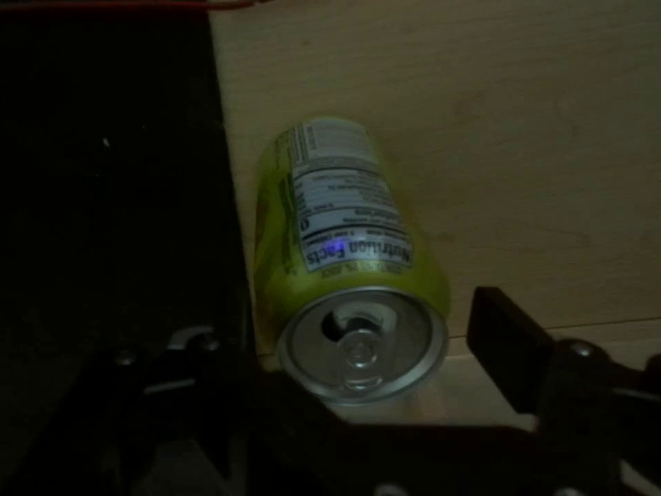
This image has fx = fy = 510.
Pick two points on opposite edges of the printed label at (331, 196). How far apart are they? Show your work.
Actual size ≈ 3.6 cm
Endpoints: (295, 201), (389, 189)
Size in the image = sqrt((389 - 295)^2 + (201 - 189)^2) = 95 px
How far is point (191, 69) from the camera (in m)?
0.23
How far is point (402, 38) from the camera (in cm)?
21.8
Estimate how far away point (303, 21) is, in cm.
21.5
